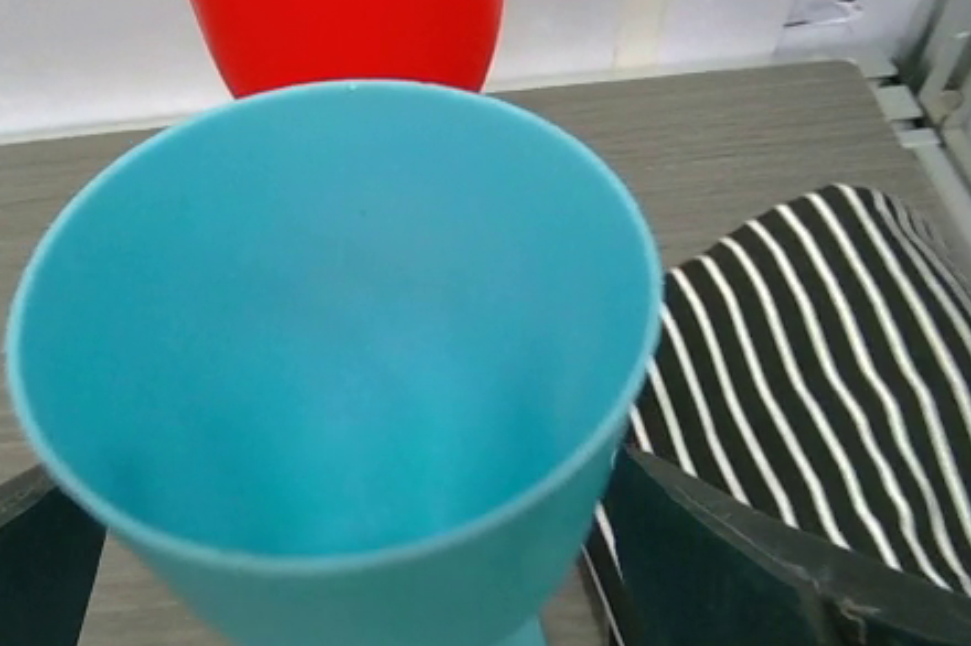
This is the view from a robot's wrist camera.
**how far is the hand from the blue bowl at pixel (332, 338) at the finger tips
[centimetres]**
roughly 2.6 cm

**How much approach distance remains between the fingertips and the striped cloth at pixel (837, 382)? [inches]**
Around 2.8 in to go.

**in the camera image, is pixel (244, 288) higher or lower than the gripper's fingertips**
Pixel (244, 288) is higher in the camera image.

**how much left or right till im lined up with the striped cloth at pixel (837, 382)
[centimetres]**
Looks like 13.6 cm to the right.

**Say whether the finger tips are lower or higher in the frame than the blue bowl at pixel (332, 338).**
The finger tips are lower in the frame.

